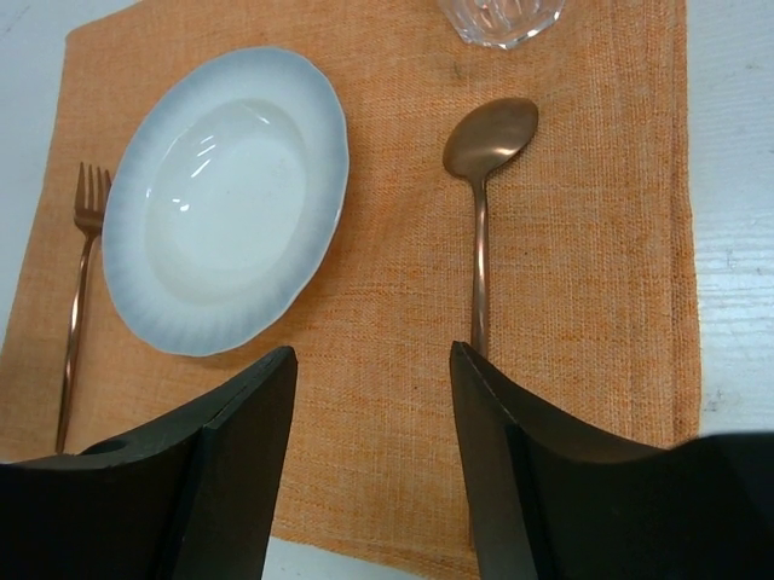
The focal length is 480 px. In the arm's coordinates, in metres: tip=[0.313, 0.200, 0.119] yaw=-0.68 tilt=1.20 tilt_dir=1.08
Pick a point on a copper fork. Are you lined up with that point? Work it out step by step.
Copper fork: pixel (90, 198)
Spot straight below the gripper: (453, 378)
Error right in the image ≈ -0.280 m
Error up in the image ≈ 0.153 m
Image right, in the arm's axes = (cos(yaw), sin(yaw)) = (cos(-0.68), sin(-0.68)) = (0.778, -0.629)
Image up, in the arm's axes = (-sin(yaw), cos(yaw)) = (0.629, 0.778)
Move = error right × image right + error up × image up = -0.280 × (0.778, -0.629) + 0.153 × (0.629, 0.778) = (-0.122, 0.295) m
New position = tip + move = (0.313, 0.200) + (-0.122, 0.295) = (0.191, 0.495) m
Distance to move = √((-0.122)² + 0.295²) = 0.319 m
Lined up (within 0.02 m)? 0.319 ≥ 0.02, so no
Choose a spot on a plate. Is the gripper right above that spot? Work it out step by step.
Plate: pixel (226, 199)
Spot straight below the gripper: (453, 378)
Error right in the image ≈ -0.140 m
Error up in the image ≈ 0.119 m
Image right, in the arm's axes = (cos(yaw), sin(yaw)) = (cos(-0.68), sin(-0.68)) = (0.778, -0.629)
Image up, in the arm's axes = (-sin(yaw), cos(yaw)) = (0.629, 0.778)
Move = error right × image right + error up × image up = -0.140 × (0.778, -0.629) + 0.119 × (0.629, 0.778) = (-0.034, 0.181) m
New position = tip + move = (0.313, 0.200) + (-0.034, 0.181) = (0.279, 0.381) m
Distance to move = √((-0.034)² + 0.181²) = 0.184 m
Lined up (within 0.02 m)? 0.184 ≥ 0.02, so no
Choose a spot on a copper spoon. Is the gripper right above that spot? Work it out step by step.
Copper spoon: pixel (496, 129)
Spot straight below the gripper: (453, 378)
Error right in the image ≈ 0.032 m
Error up in the image ≈ 0.110 m
Image right, in the arm's axes = (cos(yaw), sin(yaw)) = (cos(-0.68), sin(-0.68)) = (0.778, -0.629)
Image up, in the arm's axes = (-sin(yaw), cos(yaw)) = (0.629, 0.778)
Move = error right × image right + error up × image up = 0.032 × (0.778, -0.629) + 0.110 × (0.629, 0.778) = (0.094, 0.065) m
New position = tip + move = (0.313, 0.200) + (0.094, 0.065) = (0.407, 0.265) m
Distance to move = √(0.094² + 0.065²) = 0.114 m
Lined up (within 0.02 m)? 0.114 ≥ 0.02, so no
